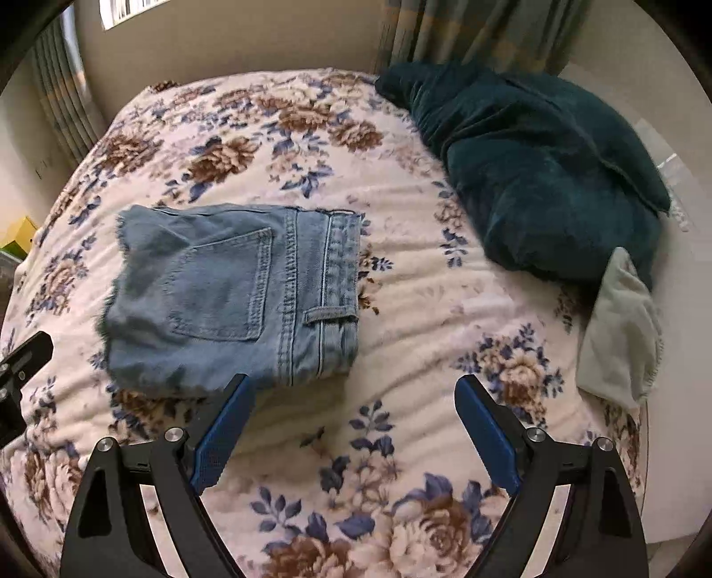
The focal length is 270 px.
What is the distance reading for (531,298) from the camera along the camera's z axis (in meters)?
0.455

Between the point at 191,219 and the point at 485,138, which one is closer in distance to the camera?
the point at 191,219

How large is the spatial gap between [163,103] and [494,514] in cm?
144.1

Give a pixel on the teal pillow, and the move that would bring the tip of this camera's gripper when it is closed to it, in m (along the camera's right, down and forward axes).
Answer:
(543, 174), offset (0.351, -0.273, 0.246)

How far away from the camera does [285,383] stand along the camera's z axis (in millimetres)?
209

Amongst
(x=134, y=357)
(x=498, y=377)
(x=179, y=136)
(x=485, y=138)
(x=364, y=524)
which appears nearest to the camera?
(x=134, y=357)

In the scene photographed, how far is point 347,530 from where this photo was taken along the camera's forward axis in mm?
263

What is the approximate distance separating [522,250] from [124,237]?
0.608m

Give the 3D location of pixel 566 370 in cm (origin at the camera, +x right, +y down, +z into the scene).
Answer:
(41.4, 13.2, 40.0)

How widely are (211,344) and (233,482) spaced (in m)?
0.191

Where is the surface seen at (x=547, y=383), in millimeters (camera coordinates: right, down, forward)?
(346, 146, 384)

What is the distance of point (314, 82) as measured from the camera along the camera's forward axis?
693 millimetres

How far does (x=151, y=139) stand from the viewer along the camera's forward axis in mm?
523

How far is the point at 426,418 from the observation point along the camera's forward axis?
1.123 ft

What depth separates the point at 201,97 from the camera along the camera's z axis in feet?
2.085

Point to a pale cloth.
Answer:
(623,334)

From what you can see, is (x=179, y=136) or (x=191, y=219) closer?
(x=191, y=219)

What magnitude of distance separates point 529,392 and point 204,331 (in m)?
0.479

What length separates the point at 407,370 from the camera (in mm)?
368
